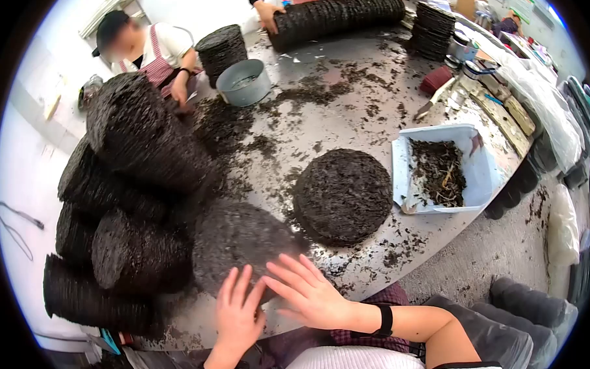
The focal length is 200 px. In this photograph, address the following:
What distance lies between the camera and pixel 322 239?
0.39 m

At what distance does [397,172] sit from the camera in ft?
1.52

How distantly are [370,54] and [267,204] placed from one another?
0.74 m

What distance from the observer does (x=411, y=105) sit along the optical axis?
1.807 feet

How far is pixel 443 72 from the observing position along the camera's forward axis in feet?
1.70

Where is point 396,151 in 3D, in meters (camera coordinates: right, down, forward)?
(0.273, -0.088, 0.488)

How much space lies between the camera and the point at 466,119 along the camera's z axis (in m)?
0.50

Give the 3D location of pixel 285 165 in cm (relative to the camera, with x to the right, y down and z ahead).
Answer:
(-2.6, -5.3, 54.9)

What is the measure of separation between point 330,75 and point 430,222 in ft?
1.94

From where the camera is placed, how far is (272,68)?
729 mm

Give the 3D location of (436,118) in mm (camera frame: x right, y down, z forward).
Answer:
(466, -219, 516)

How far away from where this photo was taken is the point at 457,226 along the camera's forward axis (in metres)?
0.39

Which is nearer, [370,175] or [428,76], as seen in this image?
[370,175]

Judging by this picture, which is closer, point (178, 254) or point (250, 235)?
point (250, 235)

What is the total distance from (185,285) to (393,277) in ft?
1.82

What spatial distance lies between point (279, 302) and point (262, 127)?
498mm

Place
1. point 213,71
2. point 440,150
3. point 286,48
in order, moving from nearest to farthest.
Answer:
point 440,150
point 213,71
point 286,48

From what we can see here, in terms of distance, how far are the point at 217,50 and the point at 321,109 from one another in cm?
45.0

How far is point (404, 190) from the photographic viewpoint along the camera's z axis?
0.44m

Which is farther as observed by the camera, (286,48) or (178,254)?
(286,48)

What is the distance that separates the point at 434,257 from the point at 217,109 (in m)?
1.36

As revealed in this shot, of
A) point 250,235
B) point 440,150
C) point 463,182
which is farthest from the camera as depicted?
point 440,150

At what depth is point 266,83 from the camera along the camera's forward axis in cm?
64.8
